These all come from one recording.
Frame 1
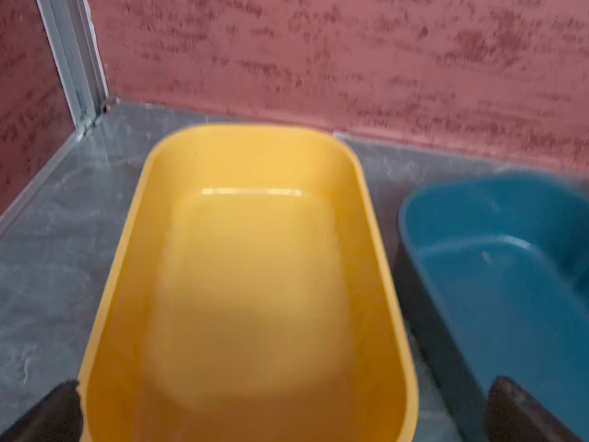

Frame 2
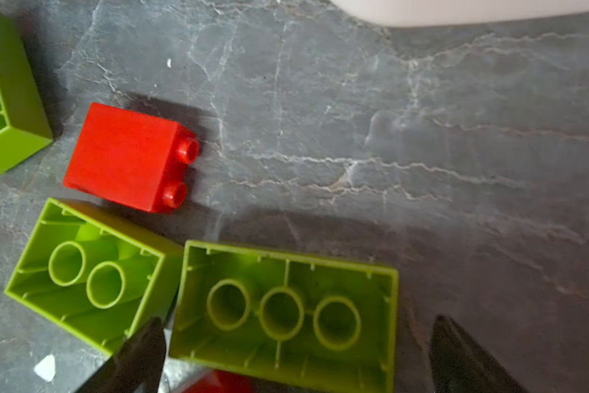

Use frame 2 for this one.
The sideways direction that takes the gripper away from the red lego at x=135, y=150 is right.
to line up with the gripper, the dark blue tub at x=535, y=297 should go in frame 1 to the left.
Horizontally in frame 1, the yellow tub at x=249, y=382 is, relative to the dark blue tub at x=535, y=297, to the left.
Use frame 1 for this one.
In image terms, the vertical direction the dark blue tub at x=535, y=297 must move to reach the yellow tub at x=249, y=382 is down.
